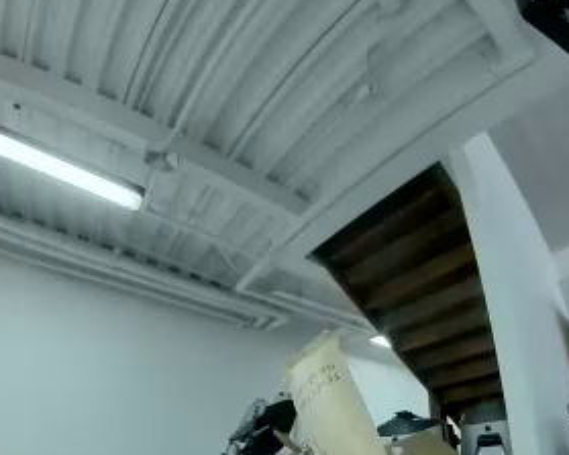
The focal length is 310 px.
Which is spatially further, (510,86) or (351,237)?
(351,237)

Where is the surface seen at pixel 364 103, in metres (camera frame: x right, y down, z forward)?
(0.434, -0.759, 1.835)

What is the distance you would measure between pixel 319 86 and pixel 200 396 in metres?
2.840

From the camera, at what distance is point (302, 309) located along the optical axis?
10.781 ft

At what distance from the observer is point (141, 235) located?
3.043m

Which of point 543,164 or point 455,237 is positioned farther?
point 543,164

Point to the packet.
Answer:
[327,402]

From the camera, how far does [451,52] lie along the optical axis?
1.492 metres

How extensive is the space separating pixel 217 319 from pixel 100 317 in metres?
1.181

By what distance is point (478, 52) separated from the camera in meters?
1.458

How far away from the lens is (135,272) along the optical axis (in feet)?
9.181

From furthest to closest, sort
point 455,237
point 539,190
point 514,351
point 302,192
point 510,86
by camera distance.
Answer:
point 539,190 > point 302,192 > point 455,237 > point 510,86 > point 514,351

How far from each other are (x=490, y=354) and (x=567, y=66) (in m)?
2.307

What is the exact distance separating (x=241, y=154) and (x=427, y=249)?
1.507 m

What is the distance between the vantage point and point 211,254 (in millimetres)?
3169

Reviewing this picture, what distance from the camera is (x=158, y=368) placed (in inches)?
110.44

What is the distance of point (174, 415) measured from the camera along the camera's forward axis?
8.556ft

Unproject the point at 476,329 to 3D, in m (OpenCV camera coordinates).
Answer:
(1.576, 0.800, 2.122)
